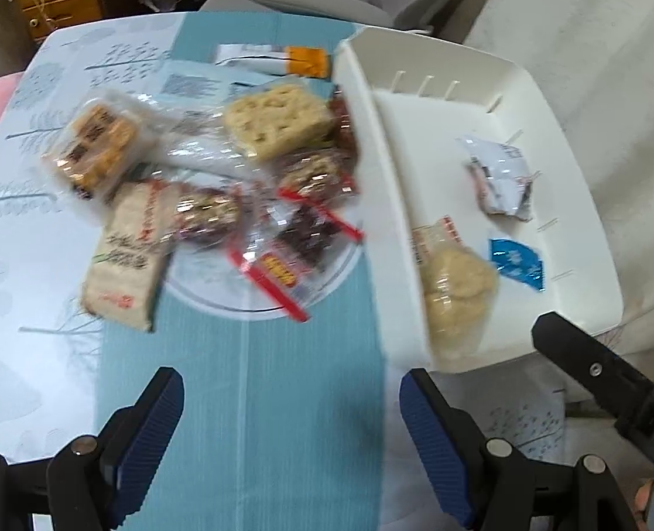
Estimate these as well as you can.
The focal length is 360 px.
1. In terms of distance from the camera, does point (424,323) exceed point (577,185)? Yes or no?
No.
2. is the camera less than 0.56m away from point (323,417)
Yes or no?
Yes.
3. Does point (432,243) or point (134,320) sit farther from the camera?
Point (432,243).
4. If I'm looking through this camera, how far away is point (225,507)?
~0.223m.
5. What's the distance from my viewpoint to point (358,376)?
~0.281m.
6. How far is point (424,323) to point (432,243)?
~0.125m.
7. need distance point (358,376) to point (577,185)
~0.304m.
